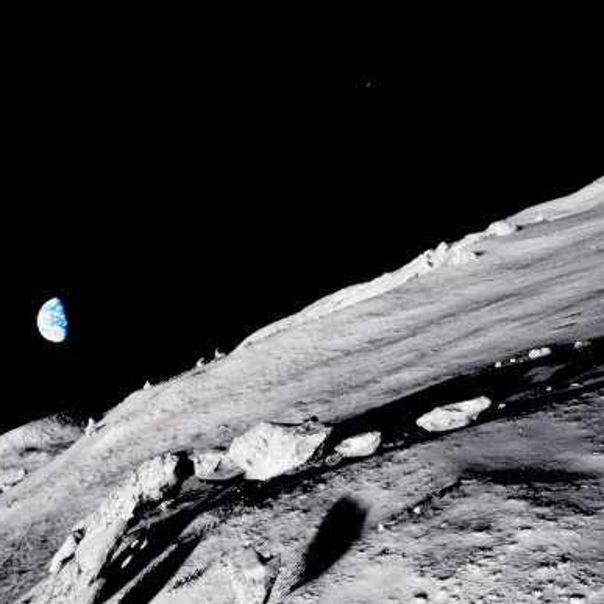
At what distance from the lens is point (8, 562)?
31.2m

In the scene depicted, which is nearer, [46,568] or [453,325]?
[46,568]

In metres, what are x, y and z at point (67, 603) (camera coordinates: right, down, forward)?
(-2.90, 3.76, 5.57)

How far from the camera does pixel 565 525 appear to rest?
3.44 metres

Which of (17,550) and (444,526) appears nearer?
(444,526)

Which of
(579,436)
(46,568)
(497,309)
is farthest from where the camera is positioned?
(497,309)

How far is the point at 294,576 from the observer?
4.34 metres

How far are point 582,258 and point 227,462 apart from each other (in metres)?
62.0

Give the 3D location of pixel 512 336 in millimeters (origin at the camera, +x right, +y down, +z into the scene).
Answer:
(13571, 2563, 35319)

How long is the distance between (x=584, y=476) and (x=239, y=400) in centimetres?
5777

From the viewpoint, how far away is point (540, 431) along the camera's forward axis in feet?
16.8

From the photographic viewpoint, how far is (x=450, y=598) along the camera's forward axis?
321 cm

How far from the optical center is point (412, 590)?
3442mm

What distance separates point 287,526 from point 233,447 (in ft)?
5.08

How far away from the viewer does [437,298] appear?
72.3m

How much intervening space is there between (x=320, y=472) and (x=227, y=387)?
64.2m

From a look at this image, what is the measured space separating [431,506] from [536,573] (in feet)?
4.30

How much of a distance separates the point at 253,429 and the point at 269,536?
1.37 metres

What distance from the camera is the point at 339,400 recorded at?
130ft

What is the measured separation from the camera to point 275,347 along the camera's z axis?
79.6 metres

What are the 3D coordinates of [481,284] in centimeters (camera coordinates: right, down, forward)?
(2313, -170, 7088)

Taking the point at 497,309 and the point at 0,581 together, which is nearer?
the point at 0,581

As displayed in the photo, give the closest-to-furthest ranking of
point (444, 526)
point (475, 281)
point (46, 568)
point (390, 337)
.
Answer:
point (444, 526) → point (46, 568) → point (390, 337) → point (475, 281)
